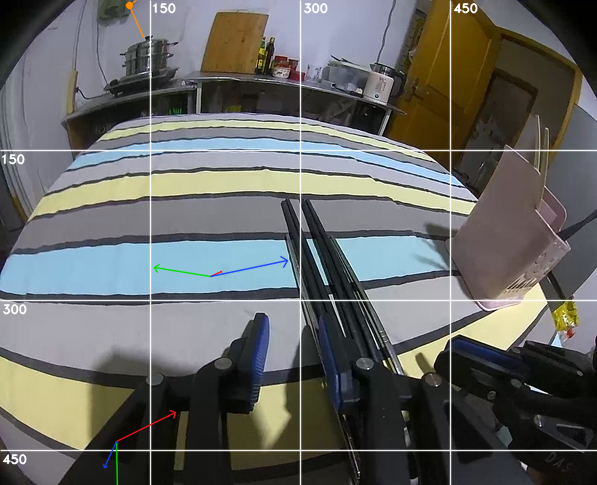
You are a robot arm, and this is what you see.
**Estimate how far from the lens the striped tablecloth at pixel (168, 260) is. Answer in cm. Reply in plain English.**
Along the camera's viewing axis, the striped tablecloth at pixel (168, 260) is 14.1 cm out.

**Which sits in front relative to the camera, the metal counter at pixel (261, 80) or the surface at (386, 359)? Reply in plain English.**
Depth-wise, of the metal counter at pixel (261, 80) and the surface at (386, 359), the nearer is the surface at (386, 359).

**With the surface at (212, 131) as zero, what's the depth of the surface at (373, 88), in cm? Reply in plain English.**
Along the optical axis, the surface at (373, 88) is offset behind the surface at (212, 131) by 61.9 cm.

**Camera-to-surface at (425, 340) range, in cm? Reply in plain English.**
The picture puts the surface at (425, 340) at a depth of 13.9 cm.

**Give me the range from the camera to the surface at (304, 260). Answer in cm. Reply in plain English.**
The surface at (304, 260) sits 16.5 cm from the camera.

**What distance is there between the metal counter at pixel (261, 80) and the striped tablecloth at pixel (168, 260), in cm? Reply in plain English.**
In the real scene, the metal counter at pixel (261, 80) and the striped tablecloth at pixel (168, 260) are separated by 104.9 cm, point to point.

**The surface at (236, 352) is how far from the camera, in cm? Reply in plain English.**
From where the picture was taken, the surface at (236, 352) is about 8.8 cm away.

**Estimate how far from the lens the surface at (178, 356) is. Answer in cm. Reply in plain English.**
From the viewpoint of this photo, the surface at (178, 356) is 10.5 cm away.

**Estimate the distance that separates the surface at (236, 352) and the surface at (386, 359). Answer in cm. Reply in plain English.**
The distance from the surface at (236, 352) to the surface at (386, 359) is 9.3 cm.

